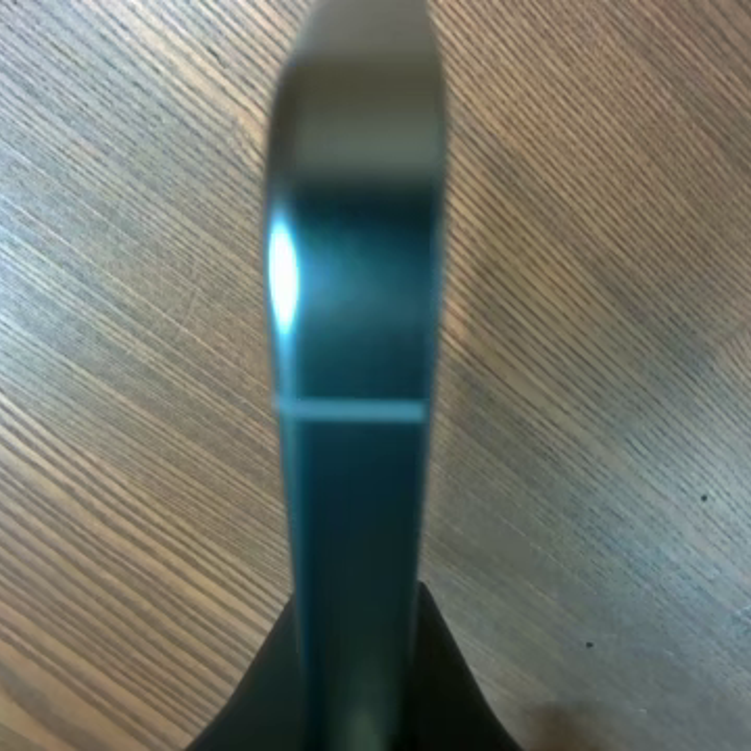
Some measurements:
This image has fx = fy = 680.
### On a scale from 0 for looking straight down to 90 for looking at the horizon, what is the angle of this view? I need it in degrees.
23

